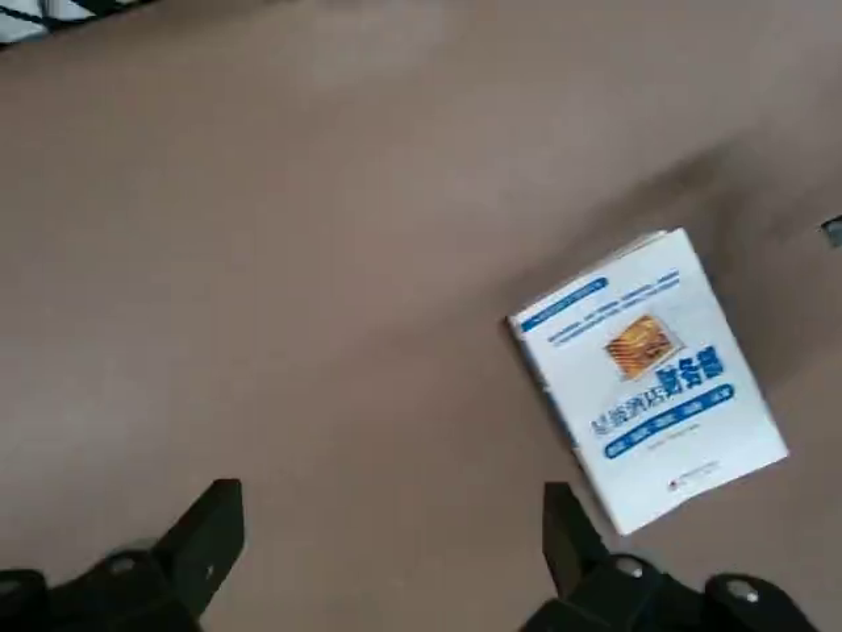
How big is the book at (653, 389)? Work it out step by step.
True size ≈ 24.0 cm
Edges: (592, 267), (704, 492)
Apparent size = √((704 − 592)² + (492 − 267)²) = 251 px
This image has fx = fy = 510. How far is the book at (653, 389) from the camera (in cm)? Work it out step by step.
Depth = focal length × true size / apparent size = 510 × 24.0 / 251 = 48.8 cm
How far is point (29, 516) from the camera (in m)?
0.384
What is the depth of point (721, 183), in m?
0.512
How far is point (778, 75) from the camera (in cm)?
52.5
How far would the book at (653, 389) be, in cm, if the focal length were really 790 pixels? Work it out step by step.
Depth = focal length × true size / apparent size = 790 × 24.0 / 251 = 75.5 cm
